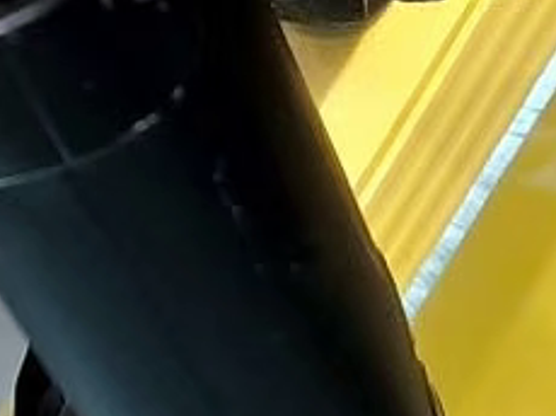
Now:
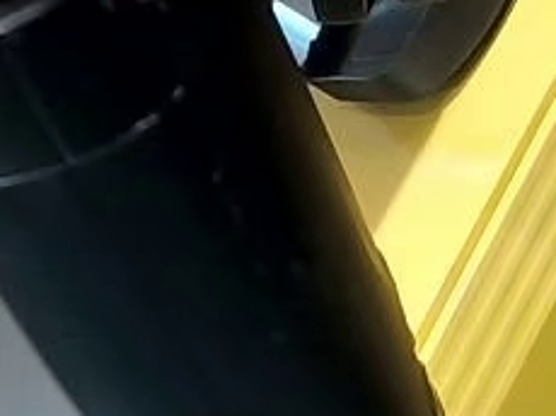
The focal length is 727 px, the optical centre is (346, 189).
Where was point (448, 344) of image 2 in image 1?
hidden
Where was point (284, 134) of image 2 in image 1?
on the gripper
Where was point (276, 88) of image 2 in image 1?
on the gripper
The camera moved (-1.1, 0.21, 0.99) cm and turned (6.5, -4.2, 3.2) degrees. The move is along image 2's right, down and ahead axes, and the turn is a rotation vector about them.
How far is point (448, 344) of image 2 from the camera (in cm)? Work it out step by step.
Match in image 1: hidden, so can't triangulate
Depth ≈ 28.1 cm
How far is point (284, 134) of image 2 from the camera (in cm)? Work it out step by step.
Match in image 1: it moves with the camera, so can't triangulate
Depth ≈ 6.3 cm
